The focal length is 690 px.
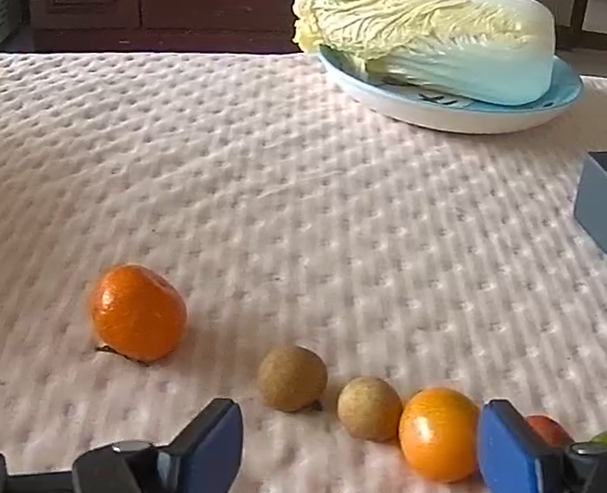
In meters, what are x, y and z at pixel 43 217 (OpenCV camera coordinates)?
(-0.141, -0.016, 0.357)

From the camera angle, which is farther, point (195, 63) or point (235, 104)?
point (195, 63)

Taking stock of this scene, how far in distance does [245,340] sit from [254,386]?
0.088 feet

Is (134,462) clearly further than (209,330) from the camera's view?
No

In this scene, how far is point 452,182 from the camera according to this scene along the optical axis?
0.41m

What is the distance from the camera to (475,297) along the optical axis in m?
0.32

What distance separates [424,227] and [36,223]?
0.686 ft

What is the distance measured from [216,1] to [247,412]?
1.65 meters

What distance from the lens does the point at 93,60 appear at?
55.7cm

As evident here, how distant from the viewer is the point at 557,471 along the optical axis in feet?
0.33

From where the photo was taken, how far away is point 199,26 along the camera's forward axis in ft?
5.82

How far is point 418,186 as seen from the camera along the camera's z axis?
40.5 centimetres

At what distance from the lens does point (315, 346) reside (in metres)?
0.29

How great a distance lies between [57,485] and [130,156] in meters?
0.34

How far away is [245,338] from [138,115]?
236 millimetres

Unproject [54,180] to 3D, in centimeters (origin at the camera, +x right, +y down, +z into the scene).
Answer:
(-14.7, -3.8, 38.7)

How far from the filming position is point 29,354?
27.5 cm

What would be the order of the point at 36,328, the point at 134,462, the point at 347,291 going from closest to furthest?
the point at 134,462 < the point at 36,328 < the point at 347,291

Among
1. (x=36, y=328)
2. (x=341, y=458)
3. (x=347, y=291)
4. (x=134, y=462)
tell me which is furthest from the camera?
(x=347, y=291)

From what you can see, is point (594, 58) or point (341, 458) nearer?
point (341, 458)

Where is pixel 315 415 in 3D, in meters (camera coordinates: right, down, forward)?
(0.004, 0.064, 0.258)

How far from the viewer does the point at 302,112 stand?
0.48m

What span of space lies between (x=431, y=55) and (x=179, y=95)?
0.607ft
